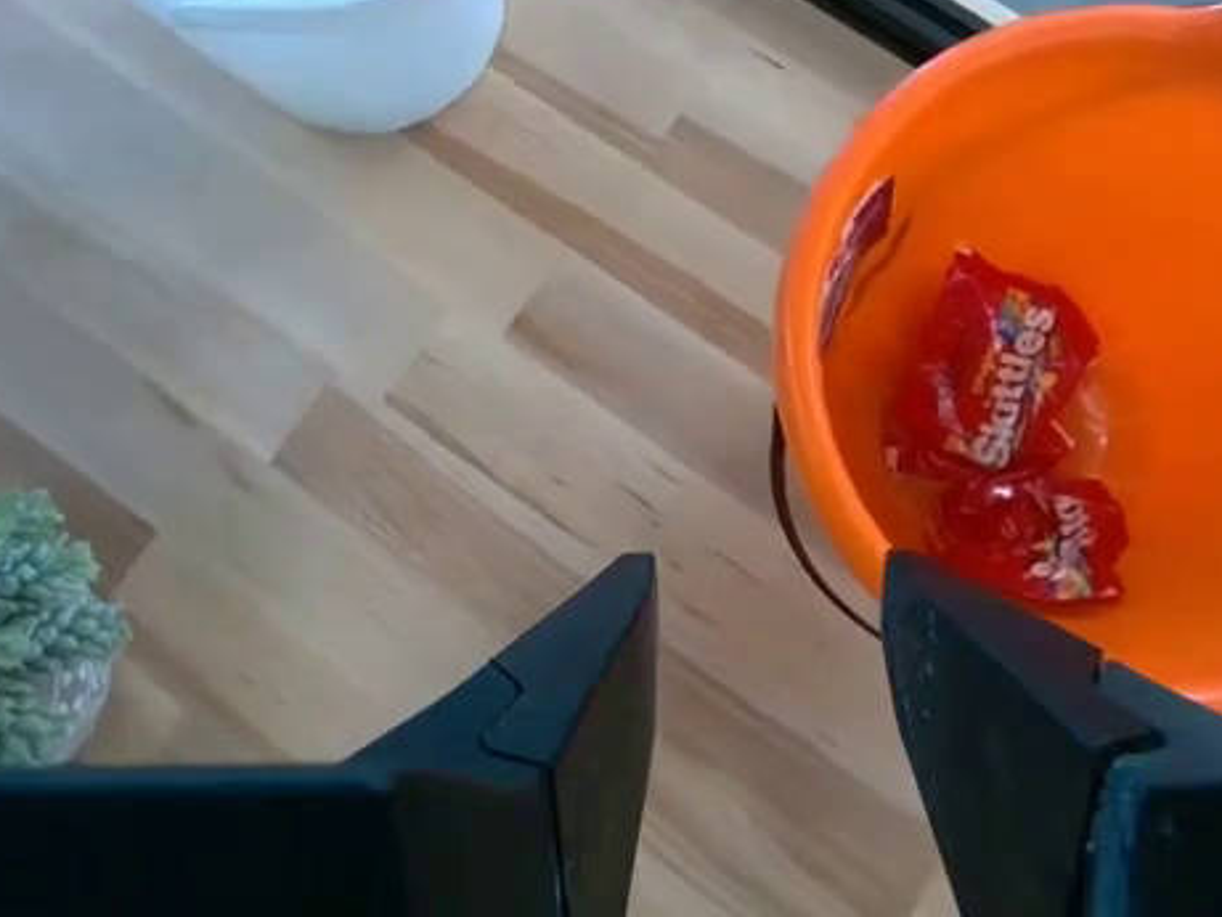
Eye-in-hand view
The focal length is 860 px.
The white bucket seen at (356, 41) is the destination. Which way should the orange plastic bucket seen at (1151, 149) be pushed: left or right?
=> left
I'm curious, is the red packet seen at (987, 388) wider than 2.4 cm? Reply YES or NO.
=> YES
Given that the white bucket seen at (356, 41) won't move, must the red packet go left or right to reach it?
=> left
